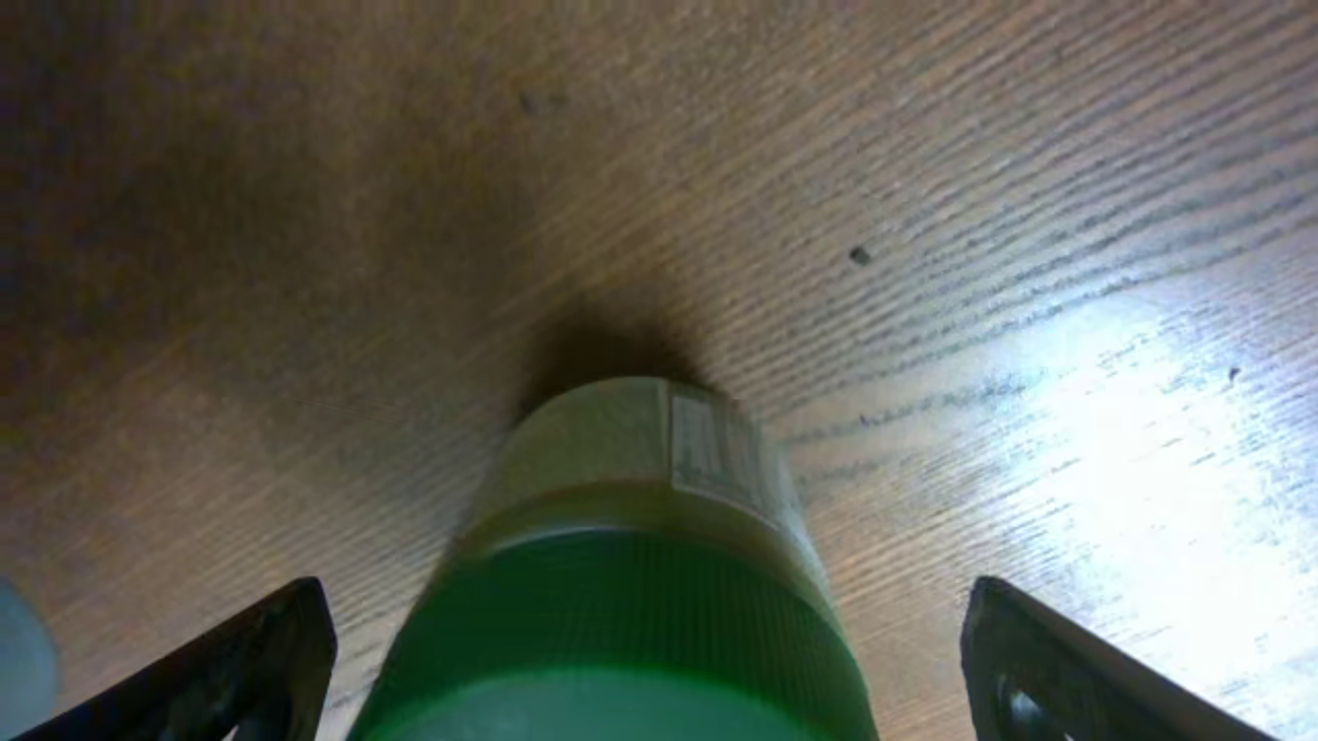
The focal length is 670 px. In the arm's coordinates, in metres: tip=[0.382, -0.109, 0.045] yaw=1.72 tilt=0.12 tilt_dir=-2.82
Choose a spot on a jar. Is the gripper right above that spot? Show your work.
Jar: at (639, 556)
Where the gripper would land: (659, 453)
Error right in the picture ≈ -0.001 m
Error up in the picture ≈ 0.017 m (measured parallel to the ground, though from here the point appears below the landing spot)
Picture right, in the arm's axes = (cos(yaw), sin(yaw)) = (cos(1.72), sin(1.72)) = (-0.149, 0.989)
Picture up, in the arm's axes = (-sin(yaw), cos(yaw)) = (-0.989, -0.149)
Move = error right · picture right + error up · picture up = -0.001 · (-0.149, 0.989) + 0.017 · (-0.989, -0.149) = (-0.017, -0.004) m
Goal = tip + move = (0.382, -0.109) + (-0.017, -0.004) = (0.365, -0.113) m
Length of the move = √((-0.017)² + (-0.004)²) = 0.017 m
Lined up (within 0.02 m)? 0.017 < 0.02, so yes
